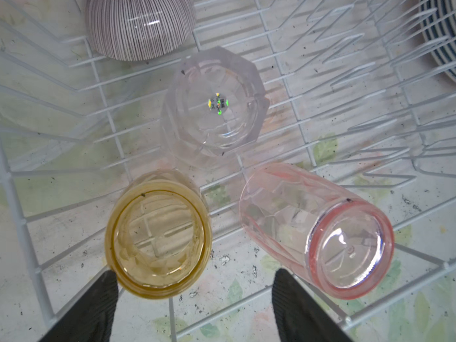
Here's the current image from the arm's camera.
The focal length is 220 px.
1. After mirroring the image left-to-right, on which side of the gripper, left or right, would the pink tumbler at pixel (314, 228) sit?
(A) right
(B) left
(B)
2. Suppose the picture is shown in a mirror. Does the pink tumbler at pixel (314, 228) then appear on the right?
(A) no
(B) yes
(A)
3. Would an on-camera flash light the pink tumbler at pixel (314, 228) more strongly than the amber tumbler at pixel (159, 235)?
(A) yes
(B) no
(A)
